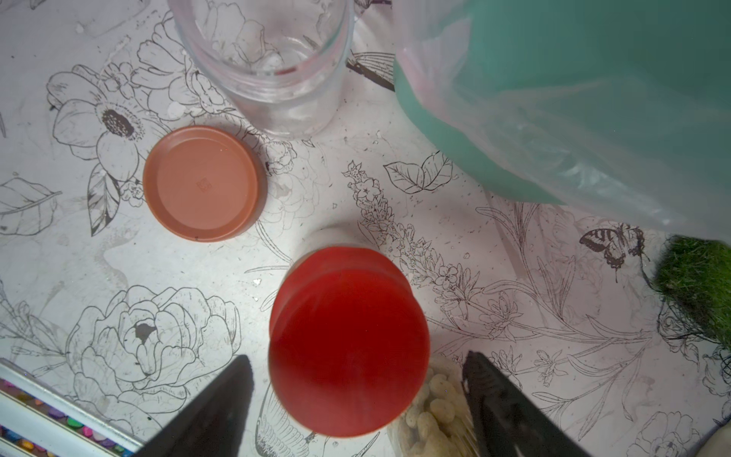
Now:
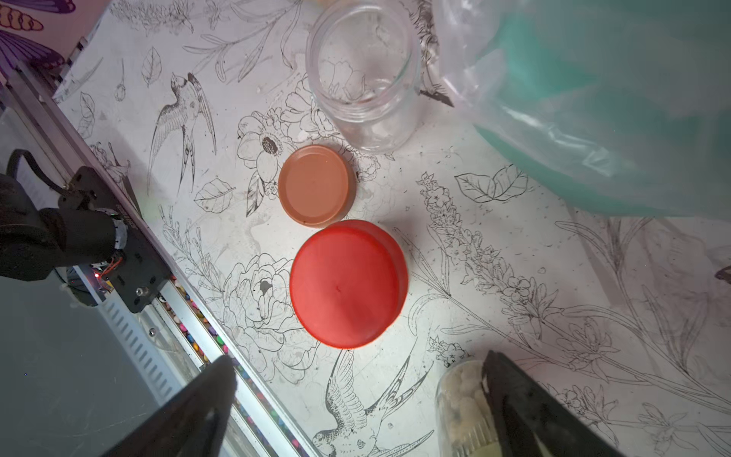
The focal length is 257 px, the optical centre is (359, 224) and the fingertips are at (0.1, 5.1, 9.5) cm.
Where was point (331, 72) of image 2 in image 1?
[211, 16]
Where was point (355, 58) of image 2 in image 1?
[248, 3]
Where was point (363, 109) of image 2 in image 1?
[275, 83]
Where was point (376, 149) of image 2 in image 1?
[291, 134]
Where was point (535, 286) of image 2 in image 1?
[461, 272]
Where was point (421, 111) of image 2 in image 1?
[343, 86]
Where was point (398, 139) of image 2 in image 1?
[320, 123]
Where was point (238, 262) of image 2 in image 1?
[88, 306]
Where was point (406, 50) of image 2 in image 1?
[331, 5]
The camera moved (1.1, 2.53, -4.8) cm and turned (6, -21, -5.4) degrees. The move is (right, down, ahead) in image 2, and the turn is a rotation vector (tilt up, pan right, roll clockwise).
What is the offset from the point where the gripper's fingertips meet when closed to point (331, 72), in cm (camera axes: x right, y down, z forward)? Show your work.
Match in image 1: (211, 16)
Lens distortion: small, but non-square pixels can throw off triangulation
Depth by eye ≈ 19.3 cm
Right of the camera ≈ -2.0 cm
Down from the camera ≈ -10.6 cm
From the fingertips = (right, down, depth) - fingertips = (-2.0, -10.6, 19.3) - (0.1, 5.1, 9.5) = (-2.1, -15.7, 9.8) cm
Between the fingers? no
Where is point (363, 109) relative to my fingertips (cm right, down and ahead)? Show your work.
Match in image 1: (275, 83)
Lens distortion: small
Corrected for the turn = (275, 83) rotated by (-6, 21, 5.4) degrees = (385, 119)
Shift in x = 385 - 363 = 22 px
Pixels from centre = 385 - 359 = 26 px
Depth = (focal length × move right - pixels from centre × move ahead) / shift = (257 × 1.1 - 26 × (-4.8)) / 22 = (282.7 - (-124.8)) / 22 = 407.5 / 22 = 18.5 cm
Right of the camera ≈ 0.3 cm
Down from the camera ≈ -7.7 cm
From the fingertips = (right, down, depth) - fingertips = (0.3, -7.7, 18.5) - (0.1, 5.1, 9.5) = (0.2, -12.8, 9.0) cm
Between the fingers? no
